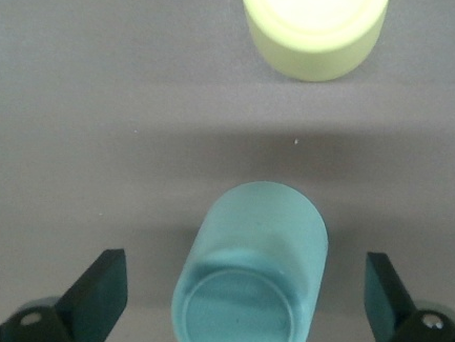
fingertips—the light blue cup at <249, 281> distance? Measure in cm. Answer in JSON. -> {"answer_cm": 1.1}
